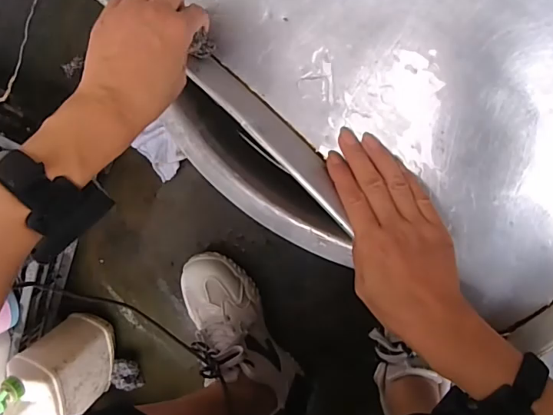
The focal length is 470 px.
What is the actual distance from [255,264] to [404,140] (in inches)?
11.76

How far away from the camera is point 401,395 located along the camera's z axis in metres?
0.425

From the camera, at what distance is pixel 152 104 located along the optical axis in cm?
29.7

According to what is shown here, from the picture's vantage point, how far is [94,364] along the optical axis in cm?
64.0

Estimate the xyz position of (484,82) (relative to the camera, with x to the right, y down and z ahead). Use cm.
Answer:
(16.6, -10.2, 34.2)

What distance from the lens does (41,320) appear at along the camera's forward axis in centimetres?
65.1

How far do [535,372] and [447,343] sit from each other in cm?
7.1

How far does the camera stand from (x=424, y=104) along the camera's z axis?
36.5cm

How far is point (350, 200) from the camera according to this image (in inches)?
14.49

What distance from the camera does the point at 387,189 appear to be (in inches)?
14.23

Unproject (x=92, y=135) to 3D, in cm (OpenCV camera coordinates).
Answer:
(-11.2, -4.6, 27.3)

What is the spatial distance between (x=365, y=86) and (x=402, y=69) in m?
0.034

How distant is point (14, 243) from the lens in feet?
0.788

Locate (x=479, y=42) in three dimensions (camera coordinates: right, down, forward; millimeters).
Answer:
(163, -133, 335)

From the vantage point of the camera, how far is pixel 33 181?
0.243 m
